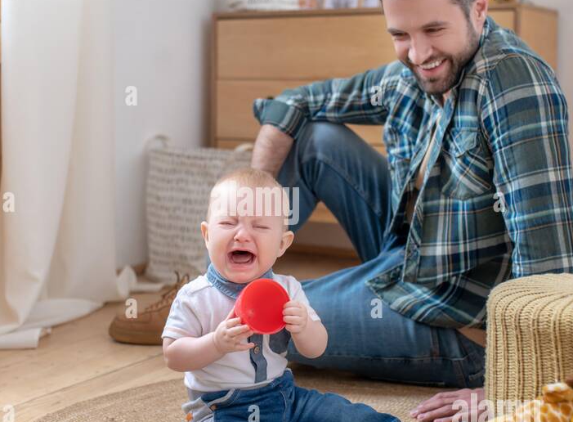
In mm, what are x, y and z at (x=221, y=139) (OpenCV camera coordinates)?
(-217, -236, 3195)

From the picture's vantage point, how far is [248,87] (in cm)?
314

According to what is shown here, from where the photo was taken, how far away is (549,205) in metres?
1.63

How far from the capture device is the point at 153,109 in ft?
9.90

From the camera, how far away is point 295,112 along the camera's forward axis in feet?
6.94

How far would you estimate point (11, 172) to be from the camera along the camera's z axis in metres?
2.30

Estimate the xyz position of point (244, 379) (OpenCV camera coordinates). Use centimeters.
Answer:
(-6, 26, 145)

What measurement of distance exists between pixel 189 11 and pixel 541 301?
2124 mm

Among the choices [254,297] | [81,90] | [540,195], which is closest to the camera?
[254,297]

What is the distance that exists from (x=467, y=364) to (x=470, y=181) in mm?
361

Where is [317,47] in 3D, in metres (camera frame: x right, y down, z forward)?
(0.09, -0.50, 2.98)

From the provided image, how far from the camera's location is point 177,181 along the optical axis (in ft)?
9.25

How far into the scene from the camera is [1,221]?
7.69 feet

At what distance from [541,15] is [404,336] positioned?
1329 mm

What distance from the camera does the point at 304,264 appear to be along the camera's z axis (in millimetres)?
3170

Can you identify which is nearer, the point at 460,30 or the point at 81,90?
the point at 460,30

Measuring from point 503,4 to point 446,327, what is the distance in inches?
46.1

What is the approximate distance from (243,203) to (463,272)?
1.96 ft

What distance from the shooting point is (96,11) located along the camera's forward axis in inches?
96.6

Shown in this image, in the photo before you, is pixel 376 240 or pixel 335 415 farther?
pixel 376 240

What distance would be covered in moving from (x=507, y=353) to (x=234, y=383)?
407 mm

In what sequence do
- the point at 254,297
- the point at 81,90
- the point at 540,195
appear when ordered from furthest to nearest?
the point at 81,90 > the point at 540,195 > the point at 254,297

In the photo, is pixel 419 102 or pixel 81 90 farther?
pixel 81 90
